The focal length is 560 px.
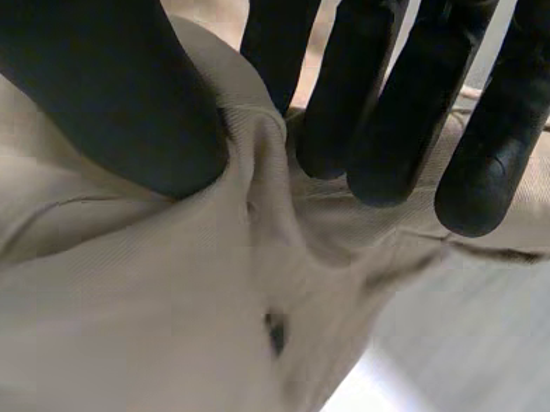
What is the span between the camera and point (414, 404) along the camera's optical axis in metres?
0.652

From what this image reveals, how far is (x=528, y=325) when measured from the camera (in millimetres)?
598

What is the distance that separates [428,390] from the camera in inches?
25.43

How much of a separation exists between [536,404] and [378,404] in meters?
0.173

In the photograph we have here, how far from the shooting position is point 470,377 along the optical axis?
0.623 metres

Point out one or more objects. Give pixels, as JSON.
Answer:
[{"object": "shorts", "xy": [136, 307]}]

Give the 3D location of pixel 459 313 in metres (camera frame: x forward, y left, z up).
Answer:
(0.636, -0.216, -0.126)

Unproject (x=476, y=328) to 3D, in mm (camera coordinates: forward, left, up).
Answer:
(625, -233, -142)

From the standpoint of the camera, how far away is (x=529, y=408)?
0.590 meters

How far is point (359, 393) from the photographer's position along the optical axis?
0.602 meters

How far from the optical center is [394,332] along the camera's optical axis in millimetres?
673

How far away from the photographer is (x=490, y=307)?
619 mm
